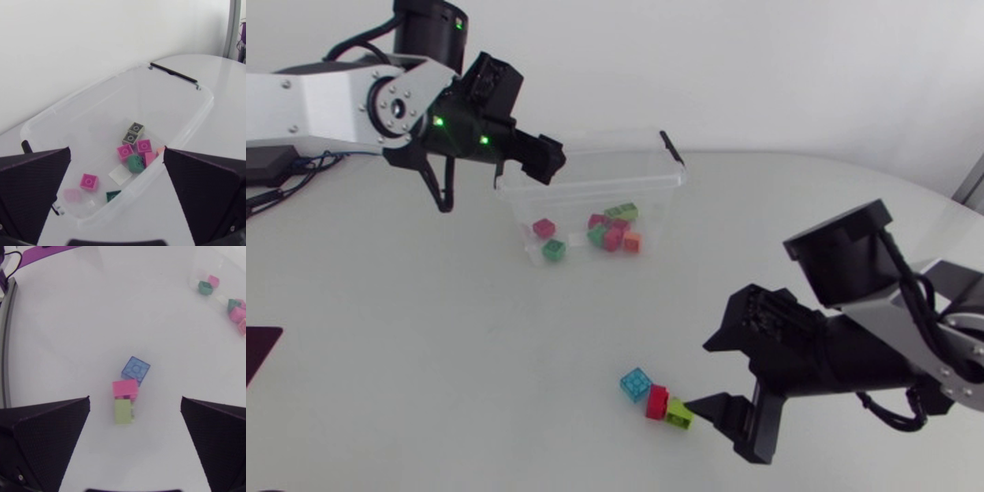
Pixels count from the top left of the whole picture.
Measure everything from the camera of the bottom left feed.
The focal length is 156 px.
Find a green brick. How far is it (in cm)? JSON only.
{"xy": [123, 412], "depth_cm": 18.1}
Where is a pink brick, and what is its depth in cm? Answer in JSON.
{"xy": [124, 389], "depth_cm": 19.5}
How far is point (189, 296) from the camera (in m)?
0.340
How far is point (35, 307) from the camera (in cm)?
28.8
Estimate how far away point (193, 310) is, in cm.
31.9
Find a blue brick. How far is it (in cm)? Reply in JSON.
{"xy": [135, 369], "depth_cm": 22.2}
